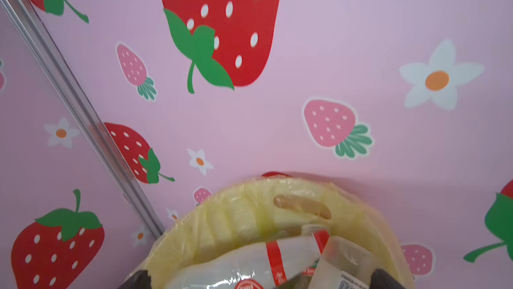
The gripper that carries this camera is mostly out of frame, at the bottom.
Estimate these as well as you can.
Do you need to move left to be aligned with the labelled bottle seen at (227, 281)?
yes
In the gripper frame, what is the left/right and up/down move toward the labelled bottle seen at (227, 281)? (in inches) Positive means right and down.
[-1.4, 5.9]
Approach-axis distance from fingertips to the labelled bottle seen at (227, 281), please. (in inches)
4.3
